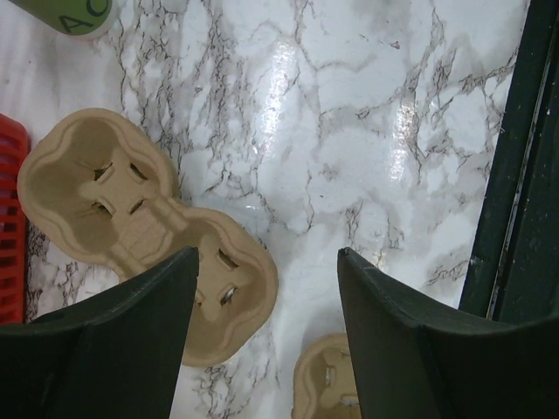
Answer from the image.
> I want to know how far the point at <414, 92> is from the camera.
Around 307 mm.
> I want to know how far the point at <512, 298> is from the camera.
Around 306 mm.
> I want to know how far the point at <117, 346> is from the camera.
Around 78 mm.
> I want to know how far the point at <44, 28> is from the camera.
Around 316 mm.
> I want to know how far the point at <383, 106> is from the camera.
Around 308 mm.
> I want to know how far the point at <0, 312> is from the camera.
Around 277 mm.
